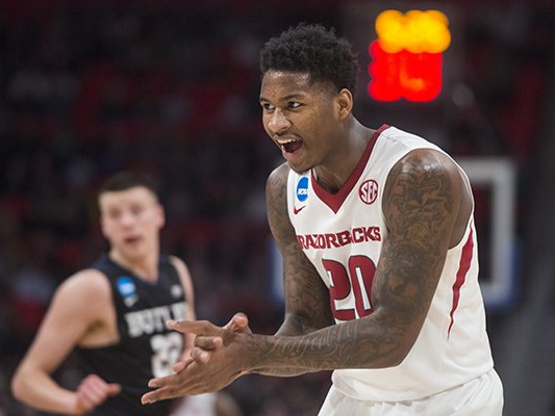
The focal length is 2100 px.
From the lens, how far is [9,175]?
2429 cm

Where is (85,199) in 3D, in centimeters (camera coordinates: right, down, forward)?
(-219, -10, 2393)

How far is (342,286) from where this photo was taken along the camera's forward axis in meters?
6.78

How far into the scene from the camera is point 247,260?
23.7 metres

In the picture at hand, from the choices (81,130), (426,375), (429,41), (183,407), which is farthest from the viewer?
(81,130)

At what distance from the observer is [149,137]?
83.9 feet

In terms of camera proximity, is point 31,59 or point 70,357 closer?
point 70,357

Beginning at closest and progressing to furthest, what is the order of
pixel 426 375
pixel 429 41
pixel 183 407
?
1. pixel 426 375
2. pixel 183 407
3. pixel 429 41

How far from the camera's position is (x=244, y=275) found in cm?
2359

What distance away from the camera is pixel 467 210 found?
637 cm

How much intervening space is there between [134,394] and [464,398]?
10.9 ft

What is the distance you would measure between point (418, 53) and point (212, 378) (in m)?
14.1

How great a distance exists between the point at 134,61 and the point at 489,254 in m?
9.15

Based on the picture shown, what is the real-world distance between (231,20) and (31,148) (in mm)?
5443

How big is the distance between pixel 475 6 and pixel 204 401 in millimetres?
16864

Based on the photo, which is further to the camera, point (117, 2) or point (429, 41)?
point (117, 2)

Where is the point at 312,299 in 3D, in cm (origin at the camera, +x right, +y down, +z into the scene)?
(12, 31, 724)

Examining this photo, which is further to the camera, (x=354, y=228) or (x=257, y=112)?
(x=257, y=112)

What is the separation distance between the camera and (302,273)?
23.8ft

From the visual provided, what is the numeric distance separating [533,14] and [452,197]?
78.0 feet

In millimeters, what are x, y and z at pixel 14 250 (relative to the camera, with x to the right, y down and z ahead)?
(-2857, 457, 22731)

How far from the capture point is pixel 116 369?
9.66 metres

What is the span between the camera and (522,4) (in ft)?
94.1
